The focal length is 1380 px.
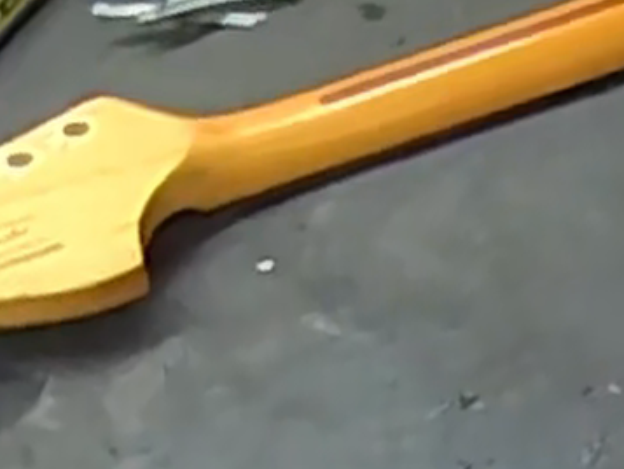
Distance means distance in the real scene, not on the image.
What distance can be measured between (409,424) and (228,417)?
0.060m

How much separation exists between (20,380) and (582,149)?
8.88 inches

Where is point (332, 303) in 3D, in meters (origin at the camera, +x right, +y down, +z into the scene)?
(0.008, 0.024, 0.481)

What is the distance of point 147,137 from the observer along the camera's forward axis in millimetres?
508

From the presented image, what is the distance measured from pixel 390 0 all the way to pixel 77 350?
9.10 inches

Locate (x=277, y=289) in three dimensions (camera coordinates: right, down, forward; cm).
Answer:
(-1.2, 2.0, 49.1)

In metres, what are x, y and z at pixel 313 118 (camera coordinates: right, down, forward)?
(0.001, -0.044, 0.529)

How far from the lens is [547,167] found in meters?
0.524

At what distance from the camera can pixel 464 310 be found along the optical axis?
0.474m

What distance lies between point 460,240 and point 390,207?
0.031 m

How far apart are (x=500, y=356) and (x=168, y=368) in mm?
111

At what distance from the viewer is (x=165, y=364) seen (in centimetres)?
46.9

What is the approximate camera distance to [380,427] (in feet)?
1.442

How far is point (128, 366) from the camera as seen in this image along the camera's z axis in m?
0.471

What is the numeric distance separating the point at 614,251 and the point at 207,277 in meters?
0.147

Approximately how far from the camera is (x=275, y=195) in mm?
521

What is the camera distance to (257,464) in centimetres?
43.6

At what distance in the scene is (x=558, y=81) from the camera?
1.791 ft
